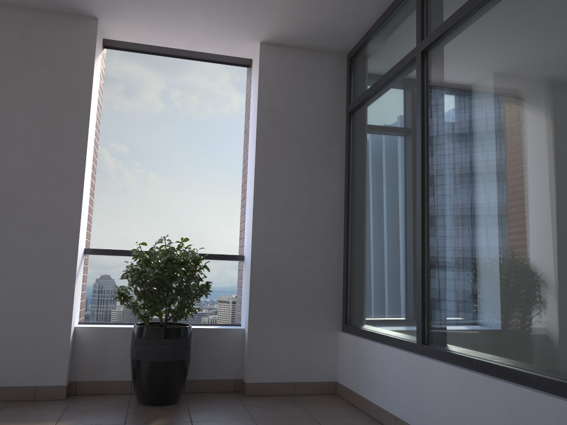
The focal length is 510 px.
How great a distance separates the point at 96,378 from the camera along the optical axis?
3.82m

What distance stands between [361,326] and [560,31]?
2.46 meters

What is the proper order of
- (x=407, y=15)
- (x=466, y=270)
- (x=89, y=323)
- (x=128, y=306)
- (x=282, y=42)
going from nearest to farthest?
(x=466, y=270) → (x=407, y=15) → (x=128, y=306) → (x=89, y=323) → (x=282, y=42)

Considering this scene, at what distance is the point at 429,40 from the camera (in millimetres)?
3065

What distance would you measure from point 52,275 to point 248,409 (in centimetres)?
171

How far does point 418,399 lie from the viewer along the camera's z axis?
285 cm

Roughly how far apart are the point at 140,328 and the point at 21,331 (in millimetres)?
857

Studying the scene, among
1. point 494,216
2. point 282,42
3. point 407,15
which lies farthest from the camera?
point 282,42

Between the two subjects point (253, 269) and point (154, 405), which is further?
point (253, 269)

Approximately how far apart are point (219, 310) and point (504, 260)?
259 centimetres

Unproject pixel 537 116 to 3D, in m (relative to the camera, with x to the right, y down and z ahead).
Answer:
(1.09, -0.41, 2.17)

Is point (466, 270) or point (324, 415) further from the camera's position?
point (324, 415)

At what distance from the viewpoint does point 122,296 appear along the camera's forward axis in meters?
3.59

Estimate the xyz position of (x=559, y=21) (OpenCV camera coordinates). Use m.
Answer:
(1.13, -0.78, 2.08)

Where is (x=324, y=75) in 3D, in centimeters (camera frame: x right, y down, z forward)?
(35, -120, 441)

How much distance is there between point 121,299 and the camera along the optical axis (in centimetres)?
356

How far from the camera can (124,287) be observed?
11.8ft

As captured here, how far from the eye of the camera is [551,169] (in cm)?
207

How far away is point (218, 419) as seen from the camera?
325 centimetres

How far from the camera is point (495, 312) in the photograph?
235cm

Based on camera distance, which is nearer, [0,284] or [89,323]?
[0,284]

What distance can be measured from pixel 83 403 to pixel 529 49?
3478mm

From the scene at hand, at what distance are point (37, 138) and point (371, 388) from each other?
119 inches
